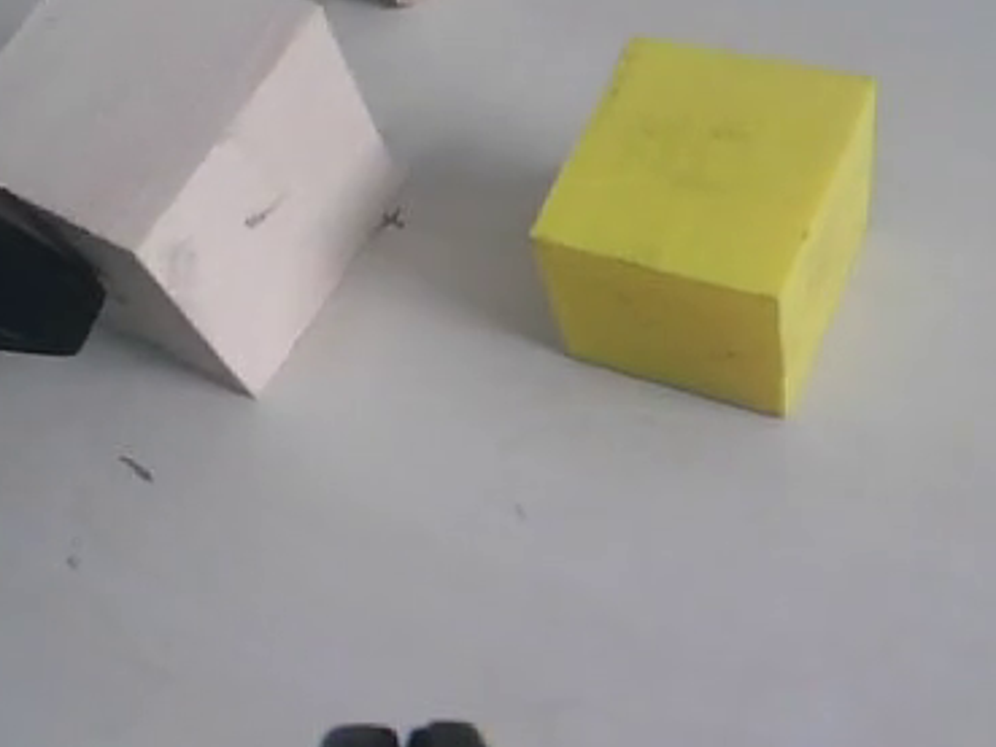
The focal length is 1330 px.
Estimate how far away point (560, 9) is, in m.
0.411
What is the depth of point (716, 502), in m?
0.333
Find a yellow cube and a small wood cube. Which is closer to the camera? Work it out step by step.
Yellow cube: at (700, 225), depth ~ 29.8 cm
Small wood cube: at (171, 103), depth ~ 33.2 cm
Comparison: 29.8 < 33.2
Closer: yellow cube
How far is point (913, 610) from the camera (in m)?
0.309
